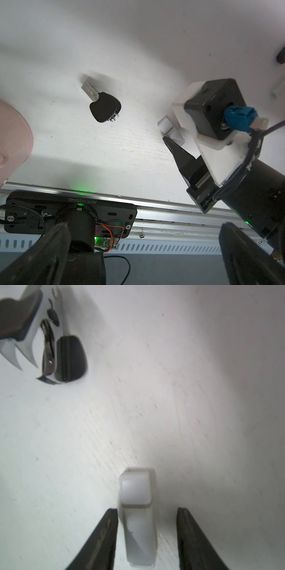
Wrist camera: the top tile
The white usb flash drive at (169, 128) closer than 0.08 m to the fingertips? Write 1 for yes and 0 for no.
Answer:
0
